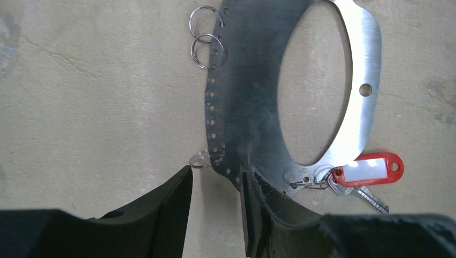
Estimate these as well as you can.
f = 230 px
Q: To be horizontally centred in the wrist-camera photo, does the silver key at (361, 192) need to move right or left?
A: left
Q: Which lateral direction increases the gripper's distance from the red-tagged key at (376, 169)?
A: left
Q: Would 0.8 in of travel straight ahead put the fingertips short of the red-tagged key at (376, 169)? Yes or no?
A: No
